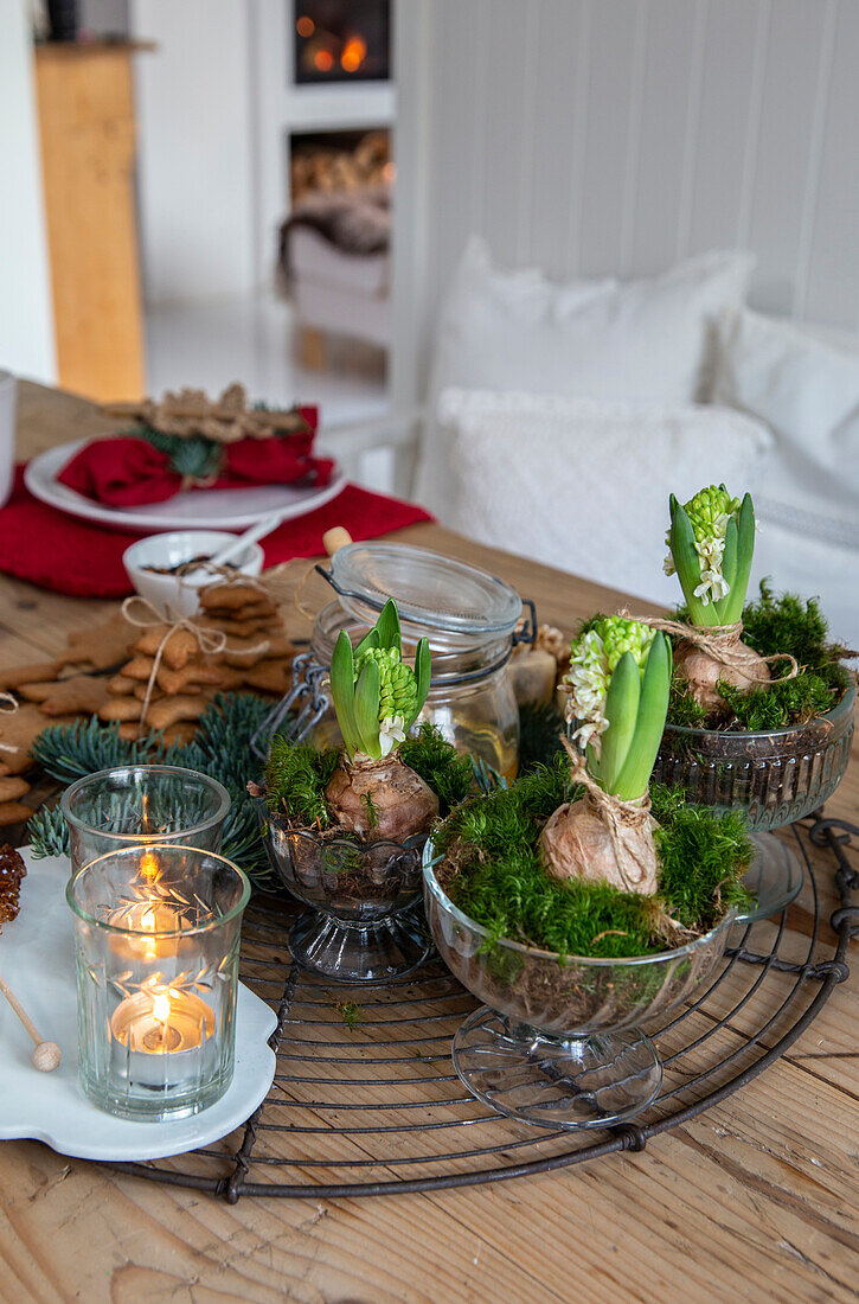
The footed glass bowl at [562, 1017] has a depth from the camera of 0.82 m.
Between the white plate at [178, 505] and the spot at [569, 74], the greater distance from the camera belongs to the spot at [569, 74].
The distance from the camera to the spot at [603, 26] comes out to 2.19 m.
